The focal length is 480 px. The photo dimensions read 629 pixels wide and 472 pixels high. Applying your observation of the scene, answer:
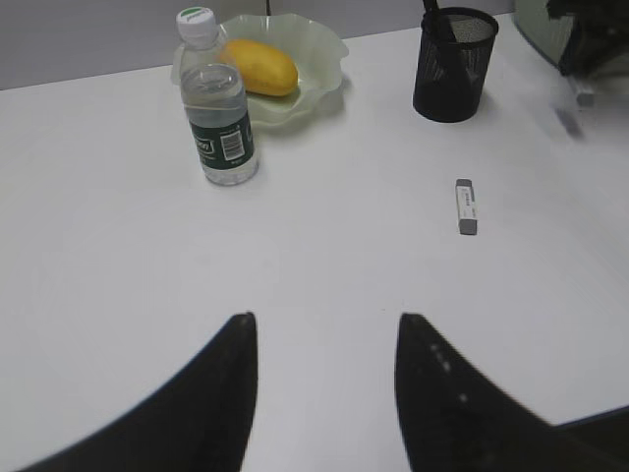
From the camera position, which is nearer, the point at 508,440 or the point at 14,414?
the point at 508,440

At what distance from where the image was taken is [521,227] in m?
0.457

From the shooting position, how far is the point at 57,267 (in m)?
0.442

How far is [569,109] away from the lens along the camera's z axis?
0.579 metres

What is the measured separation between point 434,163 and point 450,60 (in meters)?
0.110

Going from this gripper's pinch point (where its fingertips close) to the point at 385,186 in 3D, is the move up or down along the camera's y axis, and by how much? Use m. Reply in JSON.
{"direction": "up", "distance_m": 0.066}

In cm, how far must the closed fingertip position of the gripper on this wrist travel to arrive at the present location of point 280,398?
25.5

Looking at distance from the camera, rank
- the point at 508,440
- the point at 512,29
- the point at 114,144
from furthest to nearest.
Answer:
the point at 512,29
the point at 114,144
the point at 508,440

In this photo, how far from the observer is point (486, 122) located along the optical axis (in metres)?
0.568

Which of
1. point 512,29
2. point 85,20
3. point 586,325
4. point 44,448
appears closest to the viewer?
point 44,448

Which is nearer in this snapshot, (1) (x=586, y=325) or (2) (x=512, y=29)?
(1) (x=586, y=325)

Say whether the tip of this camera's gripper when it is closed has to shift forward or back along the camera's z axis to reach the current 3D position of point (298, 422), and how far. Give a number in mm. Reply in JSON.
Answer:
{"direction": "forward", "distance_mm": 221}

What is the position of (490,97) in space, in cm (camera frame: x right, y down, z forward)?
(21.7, -15.0, 60.1)

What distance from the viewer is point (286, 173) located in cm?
52.0

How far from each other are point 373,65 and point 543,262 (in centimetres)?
36.0

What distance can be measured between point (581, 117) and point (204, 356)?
23.42 inches

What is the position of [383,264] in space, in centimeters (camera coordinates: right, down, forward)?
(6.2, 4.0, 43.3)

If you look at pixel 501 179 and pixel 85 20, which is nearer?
pixel 501 179

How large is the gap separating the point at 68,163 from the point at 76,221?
3.80 inches

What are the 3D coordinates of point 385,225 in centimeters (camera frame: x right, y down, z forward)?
(6.8, 0.6, 46.4)

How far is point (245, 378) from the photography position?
104 mm

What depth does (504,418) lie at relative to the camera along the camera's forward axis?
0.244ft

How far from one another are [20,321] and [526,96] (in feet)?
1.935

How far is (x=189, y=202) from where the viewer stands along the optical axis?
495mm

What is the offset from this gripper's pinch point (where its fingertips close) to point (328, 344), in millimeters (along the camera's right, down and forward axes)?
(8, 67, 261)

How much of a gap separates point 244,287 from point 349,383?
123mm

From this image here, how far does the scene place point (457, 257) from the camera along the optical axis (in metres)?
0.436
